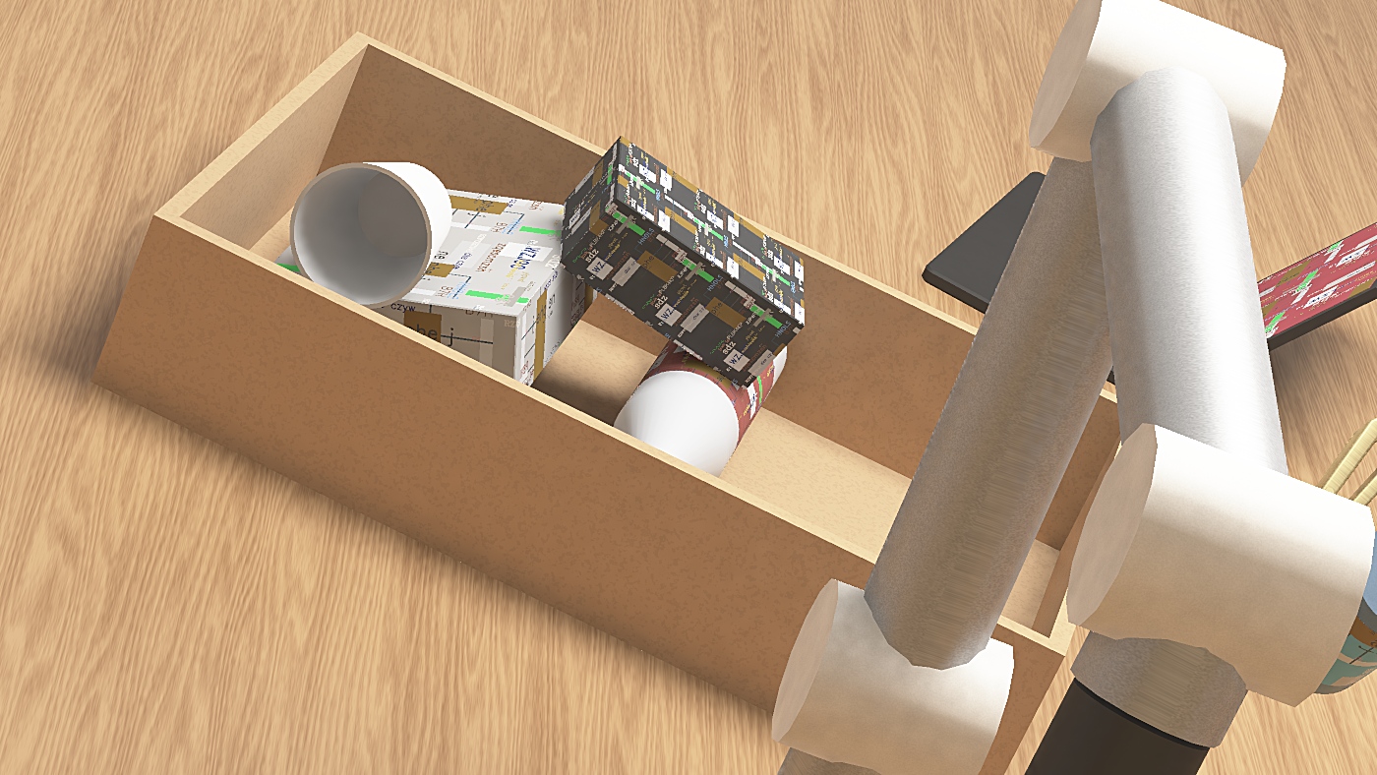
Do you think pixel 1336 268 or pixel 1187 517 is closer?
pixel 1187 517

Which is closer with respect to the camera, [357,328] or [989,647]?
[989,647]

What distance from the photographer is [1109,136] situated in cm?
200.6

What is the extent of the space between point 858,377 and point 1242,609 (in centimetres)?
106.9

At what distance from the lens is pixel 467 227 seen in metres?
2.623

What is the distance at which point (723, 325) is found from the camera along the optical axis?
8.503ft

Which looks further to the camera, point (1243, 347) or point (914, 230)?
point (914, 230)

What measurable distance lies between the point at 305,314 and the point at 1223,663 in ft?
2.753

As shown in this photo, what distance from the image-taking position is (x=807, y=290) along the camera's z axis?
107.86 inches

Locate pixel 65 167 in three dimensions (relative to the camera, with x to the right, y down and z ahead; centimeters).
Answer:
(-41.5, -14.7, 268.6)

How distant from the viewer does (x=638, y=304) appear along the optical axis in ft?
8.481

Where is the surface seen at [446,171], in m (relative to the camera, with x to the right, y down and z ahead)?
(-0.167, -0.148, 2.770)

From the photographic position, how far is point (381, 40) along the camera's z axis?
308.4 centimetres

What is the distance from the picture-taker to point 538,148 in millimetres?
2748

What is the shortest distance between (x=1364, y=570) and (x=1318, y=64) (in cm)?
230.5

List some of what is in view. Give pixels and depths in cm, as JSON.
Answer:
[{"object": "cup", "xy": [370, 229], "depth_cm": 255.4}]

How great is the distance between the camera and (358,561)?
93.99 inches

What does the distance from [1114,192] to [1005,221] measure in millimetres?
1269
